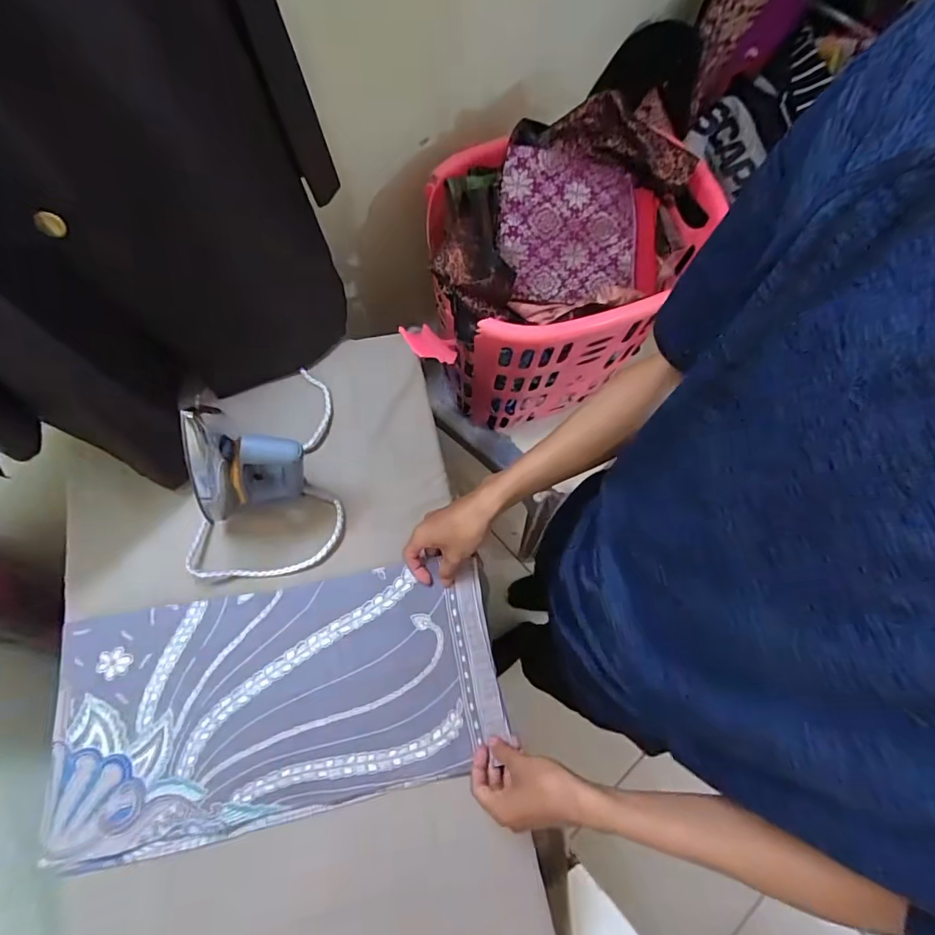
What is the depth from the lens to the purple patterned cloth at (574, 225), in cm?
73.7
